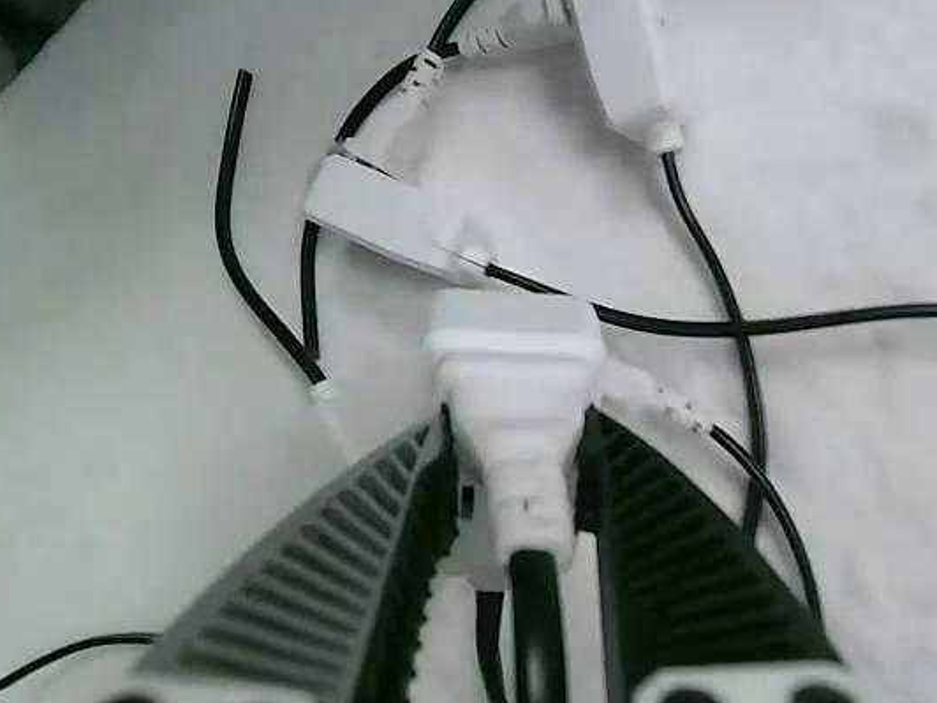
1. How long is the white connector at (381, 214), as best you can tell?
61 mm
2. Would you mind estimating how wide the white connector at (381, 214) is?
22 mm
